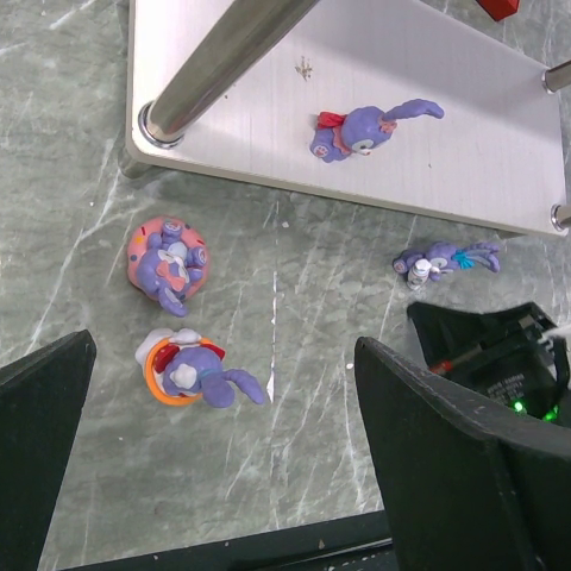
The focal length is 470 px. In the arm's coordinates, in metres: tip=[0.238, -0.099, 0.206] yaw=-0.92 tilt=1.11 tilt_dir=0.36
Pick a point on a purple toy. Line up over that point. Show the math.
Purple toy: pixel (446, 258)
Where the gripper would land: (85, 349)
Gap right in the image ≈ 0.349 m
Gap up in the image ≈ 0.100 m
Image right, in the arm's axes = (cos(yaw), sin(yaw)) = (cos(-0.92), sin(-0.92)) = (0.606, -0.796)
Image up, in the arm's axes = (-sin(yaw), cos(yaw)) = (0.796, 0.606)
Move = gap right × image right + gap up × image up = 0.349 × (0.606, -0.796) + 0.100 × (0.796, 0.606) = (0.291, -0.217) m
Goal = tip + move = (0.238, -0.099) + (0.291, -0.217) = (0.529, -0.316) m
Length of the move = √(0.291² + (-0.217)²) = 0.363 m
Lined up before moving (within 0.02 m)? 0.363 ≥ 0.02, so no
